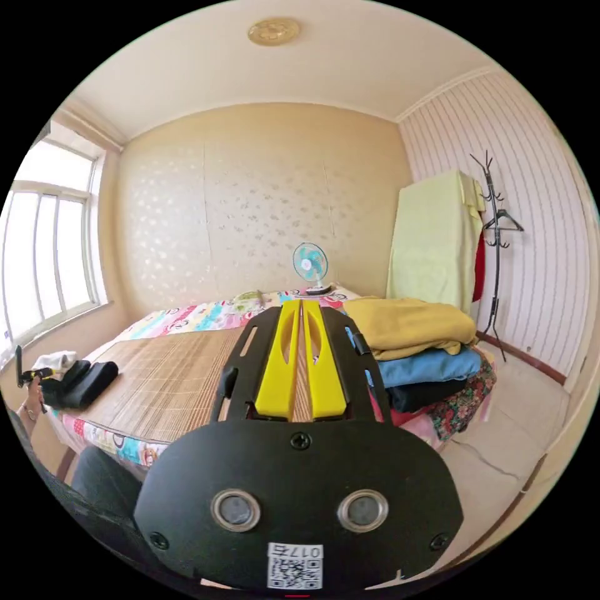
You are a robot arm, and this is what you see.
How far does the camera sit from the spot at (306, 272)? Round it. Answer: Roughly 1.5 m.
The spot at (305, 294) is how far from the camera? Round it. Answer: It's 1.6 m away.
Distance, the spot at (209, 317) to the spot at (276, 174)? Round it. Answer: Roughly 1.4 m in a straight line.
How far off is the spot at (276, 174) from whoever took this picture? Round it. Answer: 1.3 m from the camera.
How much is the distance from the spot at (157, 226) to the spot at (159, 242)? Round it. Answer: About 0.2 m, straight-line.
